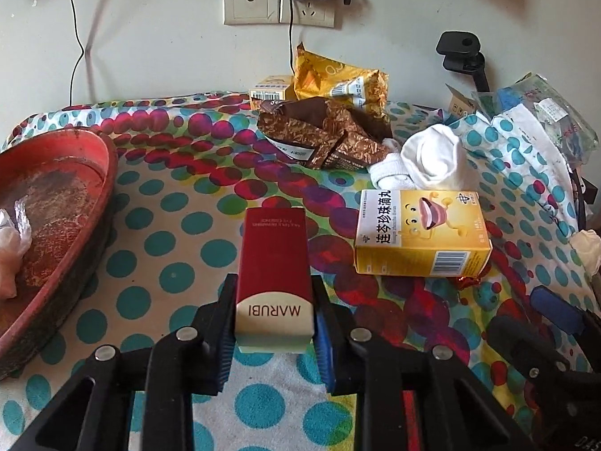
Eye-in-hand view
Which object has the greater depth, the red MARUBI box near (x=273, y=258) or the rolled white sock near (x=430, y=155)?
Looks like the rolled white sock.
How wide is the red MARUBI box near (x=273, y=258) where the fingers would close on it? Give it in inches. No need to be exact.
Approximately 1 in.
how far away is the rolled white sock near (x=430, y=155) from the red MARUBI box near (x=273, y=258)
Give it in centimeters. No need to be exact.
My estimate is 14 cm.
